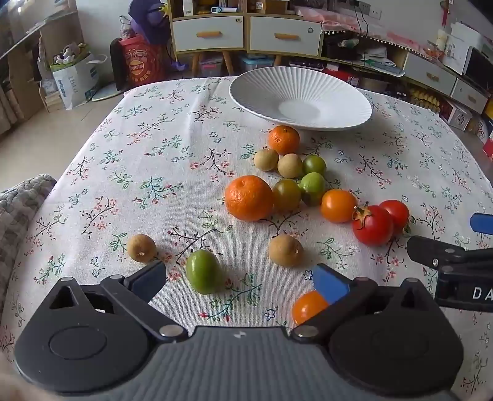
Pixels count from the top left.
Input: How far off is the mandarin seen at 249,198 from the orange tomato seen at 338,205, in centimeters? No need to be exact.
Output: 8 cm
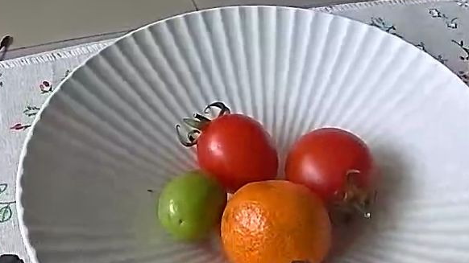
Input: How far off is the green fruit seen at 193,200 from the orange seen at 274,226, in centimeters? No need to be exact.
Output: 3 cm
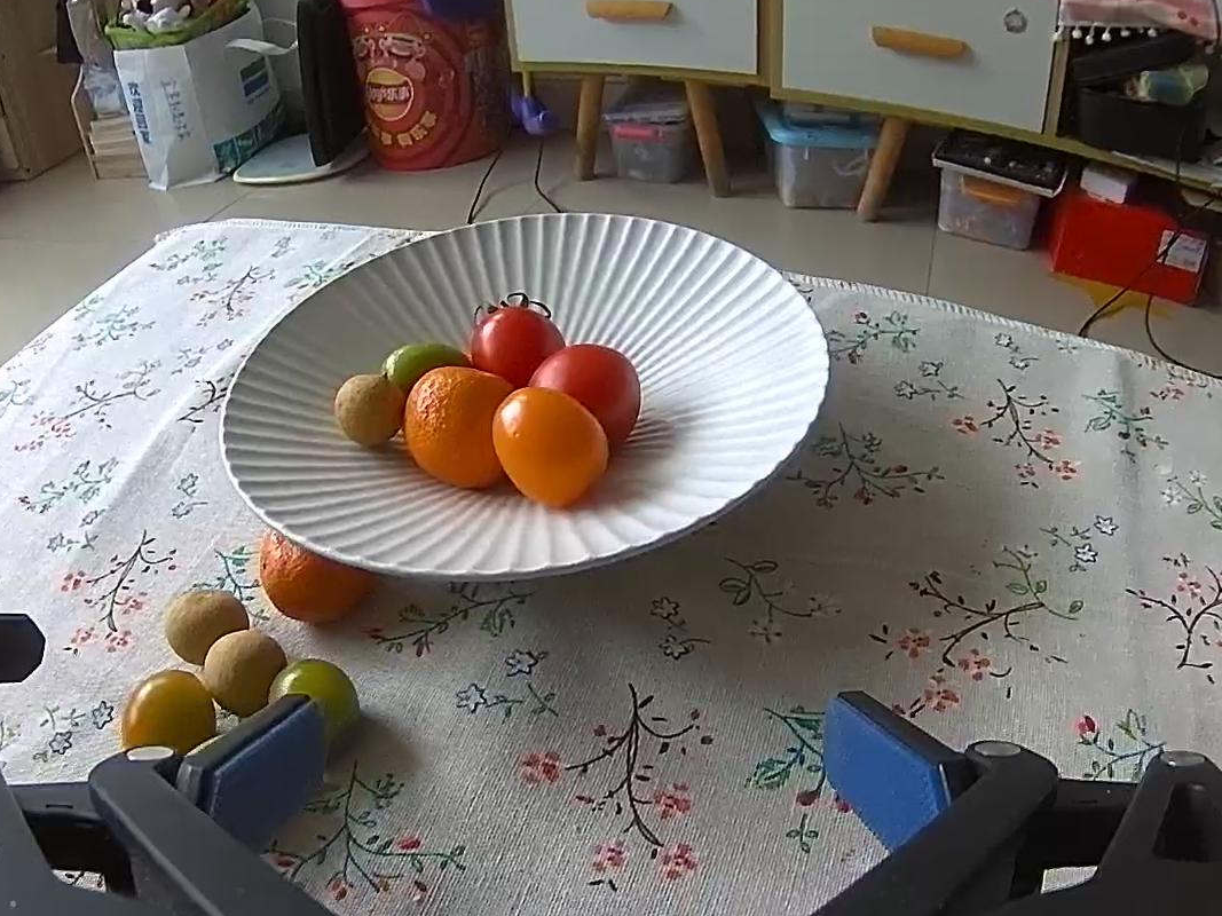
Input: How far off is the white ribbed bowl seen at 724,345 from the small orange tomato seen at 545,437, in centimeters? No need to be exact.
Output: 9 cm
